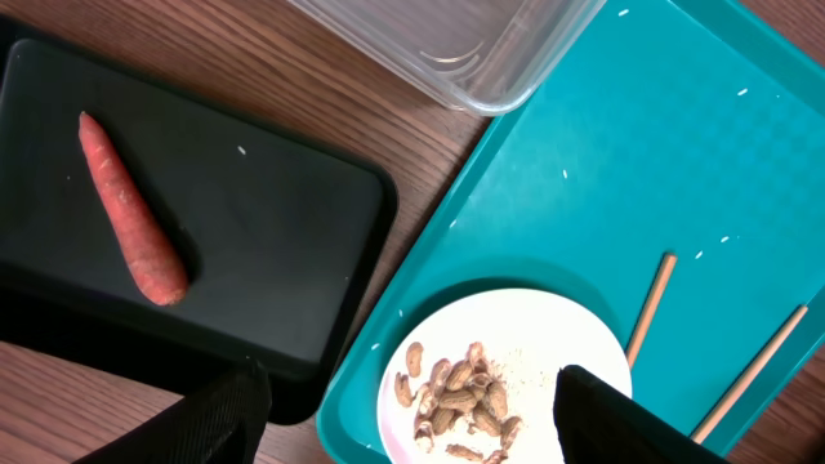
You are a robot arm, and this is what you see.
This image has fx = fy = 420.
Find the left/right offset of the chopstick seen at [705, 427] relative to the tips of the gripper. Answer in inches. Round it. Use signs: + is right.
+9
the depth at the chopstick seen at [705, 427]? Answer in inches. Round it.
13
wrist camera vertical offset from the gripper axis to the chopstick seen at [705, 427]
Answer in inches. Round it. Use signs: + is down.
+9
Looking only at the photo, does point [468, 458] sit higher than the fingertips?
no
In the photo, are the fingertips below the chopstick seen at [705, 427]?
no
